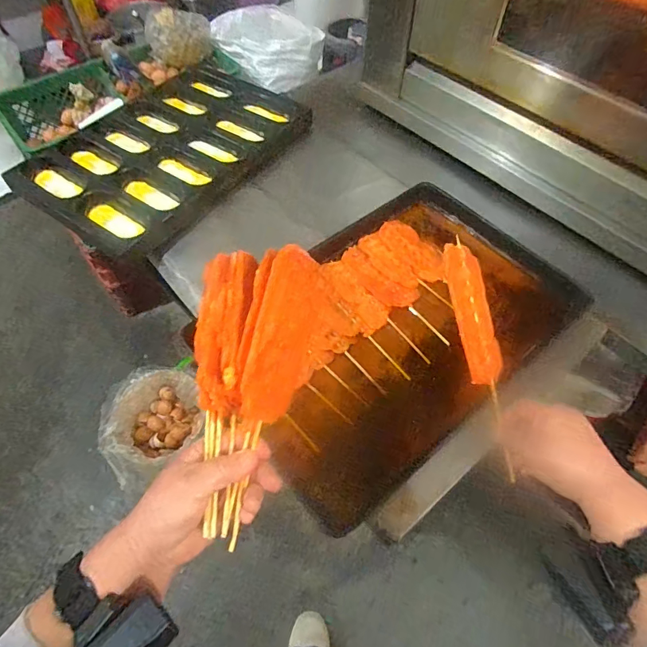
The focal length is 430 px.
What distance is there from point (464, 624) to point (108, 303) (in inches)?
62.92

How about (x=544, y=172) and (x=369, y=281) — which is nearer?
(x=369, y=281)

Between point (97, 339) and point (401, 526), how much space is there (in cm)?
149.9

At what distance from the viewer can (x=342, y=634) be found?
1164mm

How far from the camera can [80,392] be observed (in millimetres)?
1615

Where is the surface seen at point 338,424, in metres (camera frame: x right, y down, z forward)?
(0.023, 0.157, 0.669)

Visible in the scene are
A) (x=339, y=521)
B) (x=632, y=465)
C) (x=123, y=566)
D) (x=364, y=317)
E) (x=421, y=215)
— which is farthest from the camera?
(x=632, y=465)

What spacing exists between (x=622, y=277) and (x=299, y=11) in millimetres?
2013

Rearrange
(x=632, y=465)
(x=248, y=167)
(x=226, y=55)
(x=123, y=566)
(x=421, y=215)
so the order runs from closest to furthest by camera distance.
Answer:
(x=123, y=566)
(x=421, y=215)
(x=248, y=167)
(x=632, y=465)
(x=226, y=55)

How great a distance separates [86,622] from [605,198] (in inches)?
42.70

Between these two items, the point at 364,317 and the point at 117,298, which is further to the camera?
the point at 117,298

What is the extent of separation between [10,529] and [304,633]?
0.916 metres

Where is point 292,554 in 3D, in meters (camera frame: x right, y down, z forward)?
(-0.089, 0.665, 1.232)

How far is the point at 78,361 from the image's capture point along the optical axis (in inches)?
65.38

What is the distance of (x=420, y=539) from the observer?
1.250 metres

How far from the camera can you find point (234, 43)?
4.475 feet

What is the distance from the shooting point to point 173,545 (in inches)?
12.94

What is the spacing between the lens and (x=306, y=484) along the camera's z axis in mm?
613

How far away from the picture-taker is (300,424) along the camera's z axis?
2.173ft

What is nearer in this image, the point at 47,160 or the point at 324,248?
the point at 324,248

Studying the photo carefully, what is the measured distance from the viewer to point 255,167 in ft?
3.276

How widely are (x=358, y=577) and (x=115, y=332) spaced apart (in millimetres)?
1254

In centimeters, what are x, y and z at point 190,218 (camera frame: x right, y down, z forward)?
(-28.5, -22.5, 90.6)
